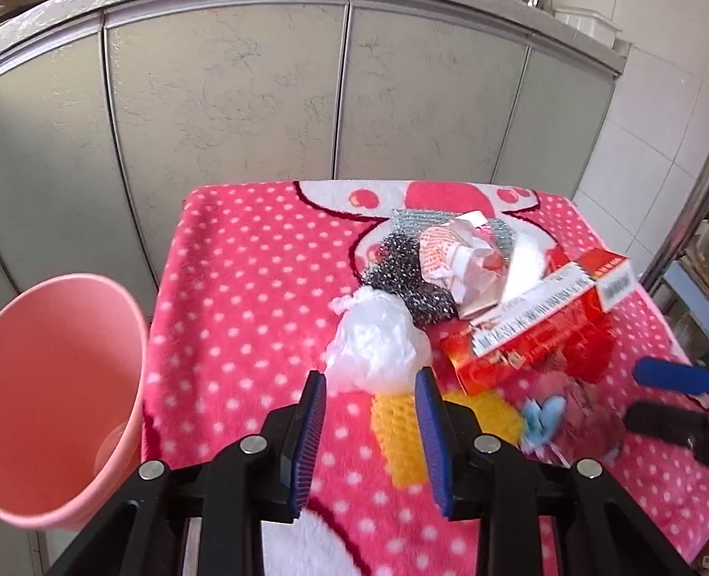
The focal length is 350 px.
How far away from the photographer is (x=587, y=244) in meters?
0.36

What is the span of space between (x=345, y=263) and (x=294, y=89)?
1.244 ft

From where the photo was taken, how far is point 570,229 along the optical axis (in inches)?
14.84

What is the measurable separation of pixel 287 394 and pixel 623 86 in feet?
3.44

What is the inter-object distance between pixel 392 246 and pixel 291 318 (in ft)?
0.28

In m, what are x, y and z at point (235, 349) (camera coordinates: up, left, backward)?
(-0.039, 0.077, -0.213)

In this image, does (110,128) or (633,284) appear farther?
(110,128)

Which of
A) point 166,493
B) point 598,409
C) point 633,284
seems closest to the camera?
point 166,493

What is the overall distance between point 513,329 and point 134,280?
27.97 inches

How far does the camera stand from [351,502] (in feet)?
0.50

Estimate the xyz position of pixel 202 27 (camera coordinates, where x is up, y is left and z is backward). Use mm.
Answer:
(383, 229, -369)

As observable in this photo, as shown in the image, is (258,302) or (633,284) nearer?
(633,284)

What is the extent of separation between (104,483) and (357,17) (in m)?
0.63

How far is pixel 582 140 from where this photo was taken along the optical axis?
73.8 cm

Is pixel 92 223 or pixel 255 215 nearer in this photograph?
pixel 255 215

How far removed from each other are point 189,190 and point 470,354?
21.83 inches

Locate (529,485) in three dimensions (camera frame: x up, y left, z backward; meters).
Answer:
(-0.042, -0.037, -0.058)

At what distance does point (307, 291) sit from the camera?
0.26 meters

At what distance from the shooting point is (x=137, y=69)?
37.2cm

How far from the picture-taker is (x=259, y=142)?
0.54 m

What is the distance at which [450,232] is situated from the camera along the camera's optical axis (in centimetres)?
21.8

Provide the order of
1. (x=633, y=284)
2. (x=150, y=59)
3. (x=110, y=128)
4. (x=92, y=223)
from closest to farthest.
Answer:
(x=633, y=284) < (x=150, y=59) < (x=110, y=128) < (x=92, y=223)

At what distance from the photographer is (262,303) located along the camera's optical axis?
24.1 cm
